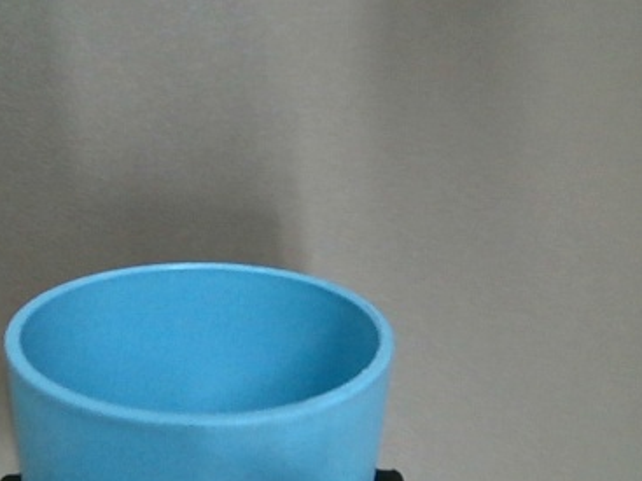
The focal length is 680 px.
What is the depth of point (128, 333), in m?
0.169
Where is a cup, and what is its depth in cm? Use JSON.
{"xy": [198, 401], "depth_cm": 18.0}
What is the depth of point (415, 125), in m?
0.196
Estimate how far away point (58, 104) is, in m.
0.180
